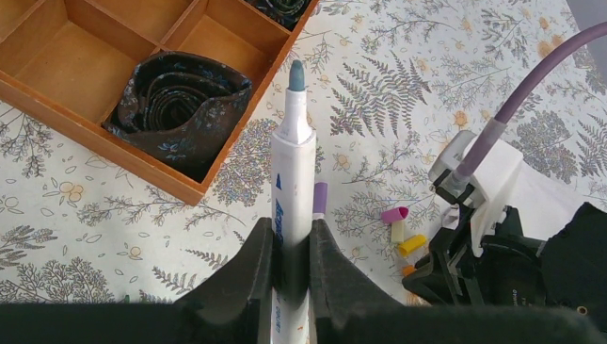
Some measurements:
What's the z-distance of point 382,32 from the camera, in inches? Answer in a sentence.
It's roughly 19.1 inches from the lens.
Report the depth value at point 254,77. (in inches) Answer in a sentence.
Point 254,77 sits about 15.5 inches away.
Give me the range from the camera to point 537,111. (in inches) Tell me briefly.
About 22.1 inches.
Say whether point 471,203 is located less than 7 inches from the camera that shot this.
nope
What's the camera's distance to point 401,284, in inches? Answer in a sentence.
It's about 15.9 inches away.
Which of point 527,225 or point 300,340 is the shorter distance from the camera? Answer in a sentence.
Point 300,340 is in front.
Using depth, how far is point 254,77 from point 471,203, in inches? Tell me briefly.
approx 9.1 inches
